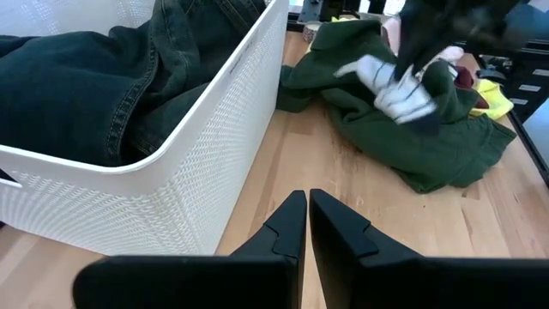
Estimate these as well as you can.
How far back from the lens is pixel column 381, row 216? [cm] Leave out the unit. 37.3
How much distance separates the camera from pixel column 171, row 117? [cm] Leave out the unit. 24.3
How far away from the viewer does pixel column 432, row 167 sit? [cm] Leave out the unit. 39.3
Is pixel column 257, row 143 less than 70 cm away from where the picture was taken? yes
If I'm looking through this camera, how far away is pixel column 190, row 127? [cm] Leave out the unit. 17.0
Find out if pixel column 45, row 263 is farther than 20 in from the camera no
